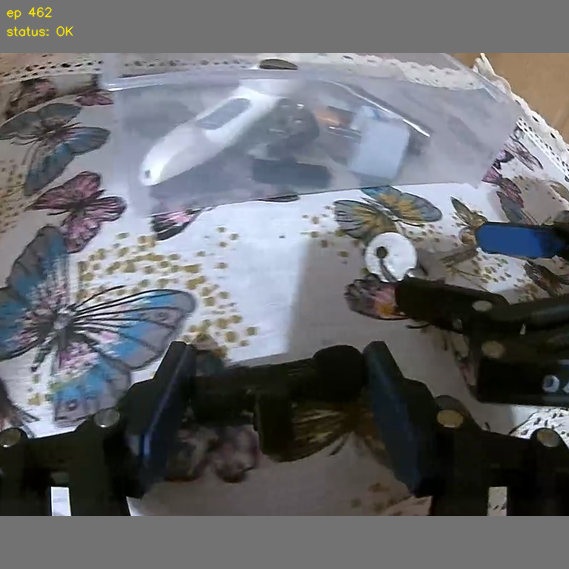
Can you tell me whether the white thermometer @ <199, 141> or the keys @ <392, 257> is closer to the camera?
The white thermometer
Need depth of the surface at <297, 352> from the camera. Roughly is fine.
Roughly 14 centimeters
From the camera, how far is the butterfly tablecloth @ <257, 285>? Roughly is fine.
Roughly 15 centimeters
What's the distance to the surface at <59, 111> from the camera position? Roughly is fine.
Roughly 19 centimeters
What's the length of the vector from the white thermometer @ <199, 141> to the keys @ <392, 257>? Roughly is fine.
Roughly 10 centimeters
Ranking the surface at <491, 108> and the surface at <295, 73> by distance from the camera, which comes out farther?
The surface at <491, 108>
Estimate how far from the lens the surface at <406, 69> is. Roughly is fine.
Roughly 27 centimeters
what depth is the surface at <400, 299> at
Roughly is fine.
Roughly 15 centimeters
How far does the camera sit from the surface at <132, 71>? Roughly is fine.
Roughly 23 centimeters
